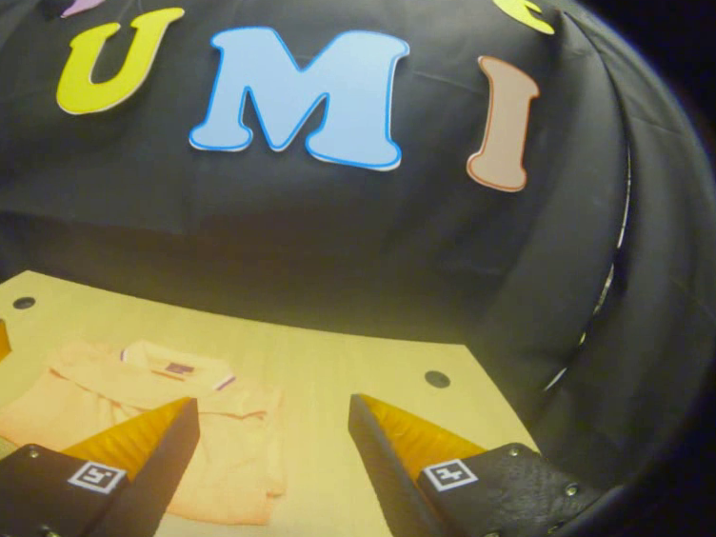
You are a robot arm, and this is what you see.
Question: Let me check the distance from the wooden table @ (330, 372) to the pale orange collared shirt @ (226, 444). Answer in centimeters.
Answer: 23.1cm

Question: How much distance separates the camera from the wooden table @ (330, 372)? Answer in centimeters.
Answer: 47.6cm

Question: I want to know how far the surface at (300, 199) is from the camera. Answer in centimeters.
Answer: 48.6cm

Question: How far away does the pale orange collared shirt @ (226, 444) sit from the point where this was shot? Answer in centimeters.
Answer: 27.0cm

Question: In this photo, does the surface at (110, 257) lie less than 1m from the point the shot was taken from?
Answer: yes

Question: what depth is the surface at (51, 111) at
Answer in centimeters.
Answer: 30.8cm

